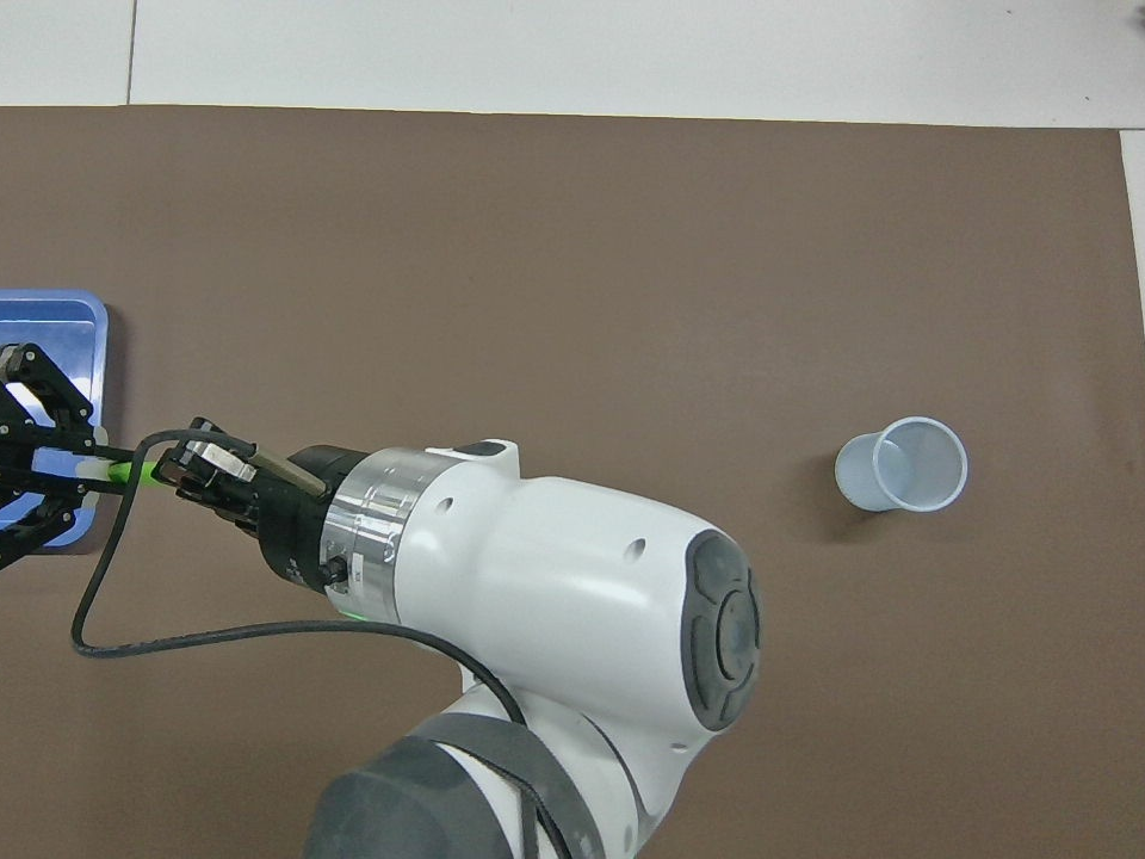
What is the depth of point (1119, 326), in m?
0.900
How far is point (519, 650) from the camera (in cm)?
31.2
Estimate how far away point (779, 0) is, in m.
0.964
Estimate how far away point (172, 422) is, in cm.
88.4
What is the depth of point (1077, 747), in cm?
84.6
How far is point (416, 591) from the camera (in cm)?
34.1
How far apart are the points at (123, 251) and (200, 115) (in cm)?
17.9
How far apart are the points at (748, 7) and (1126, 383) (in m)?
0.598
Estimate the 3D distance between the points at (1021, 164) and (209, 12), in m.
0.947
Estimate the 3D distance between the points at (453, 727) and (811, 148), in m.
0.849
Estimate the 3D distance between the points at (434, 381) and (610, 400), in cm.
19.2
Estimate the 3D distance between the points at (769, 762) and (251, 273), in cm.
75.5
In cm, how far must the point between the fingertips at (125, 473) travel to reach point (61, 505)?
5.6
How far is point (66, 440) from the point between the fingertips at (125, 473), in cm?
6.0
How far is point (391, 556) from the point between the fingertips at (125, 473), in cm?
29.1
